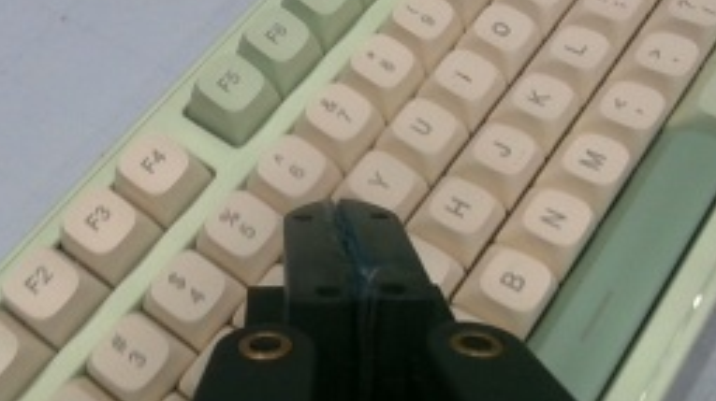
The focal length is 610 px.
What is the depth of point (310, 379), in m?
0.072
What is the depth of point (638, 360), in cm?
13.1
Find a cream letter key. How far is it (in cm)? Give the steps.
Pixel: (473, 200)
Opposite edges: (439, 244), (478, 186)
Span in pixels = sqrt((478 - 439)^2 + (244 - 186)^2) = 70 px
Physical span ≈ 1.7 cm
Distance from the camera = focal length * physical span / span in pixels = 610 * 1.7 / 70 = 14.8 cm
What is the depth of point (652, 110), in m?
0.146
